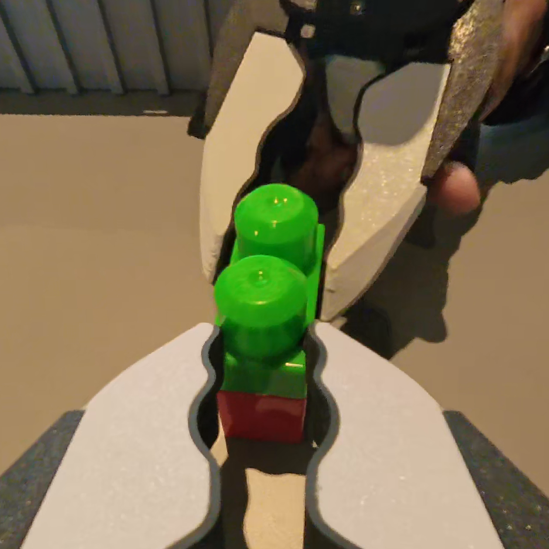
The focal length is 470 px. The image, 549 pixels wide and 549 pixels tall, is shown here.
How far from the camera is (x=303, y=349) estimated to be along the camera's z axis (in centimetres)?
14.0

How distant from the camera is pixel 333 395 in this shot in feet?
0.307

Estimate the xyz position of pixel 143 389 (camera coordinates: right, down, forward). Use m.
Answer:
(-0.028, 0.025, 0.095)

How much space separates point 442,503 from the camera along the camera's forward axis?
0.069 meters

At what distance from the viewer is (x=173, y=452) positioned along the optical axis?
7.8cm

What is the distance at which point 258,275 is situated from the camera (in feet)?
0.440

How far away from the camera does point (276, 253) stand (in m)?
0.152

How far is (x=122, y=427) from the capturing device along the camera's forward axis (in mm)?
84

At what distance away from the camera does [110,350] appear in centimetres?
21.0

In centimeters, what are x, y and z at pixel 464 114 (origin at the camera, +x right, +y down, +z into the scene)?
(6.2, -4.9, 17.0)

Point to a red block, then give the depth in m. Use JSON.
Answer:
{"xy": [263, 412], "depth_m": 0.159}

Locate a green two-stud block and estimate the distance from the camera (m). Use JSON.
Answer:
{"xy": [267, 290], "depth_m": 0.130}
